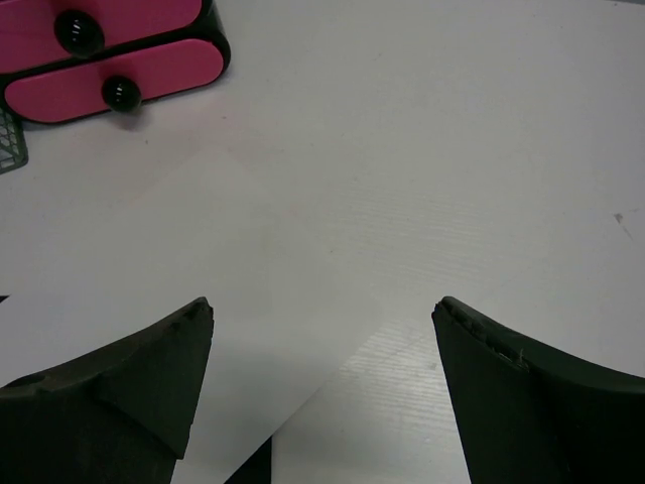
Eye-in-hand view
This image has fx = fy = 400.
closest to lens, point (603,97) or point (300,453): point (300,453)
point (427,347)–point (603,97) distance: 29.3 cm
point (427,347) depth: 29.3 cm
point (395,193) depth value: 33.7 cm
point (82,173) depth value: 34.6 cm
point (313,314) distance from lens: 30.2 cm
Euclidean distance point (300,453) to point (395,193): 21.2 cm
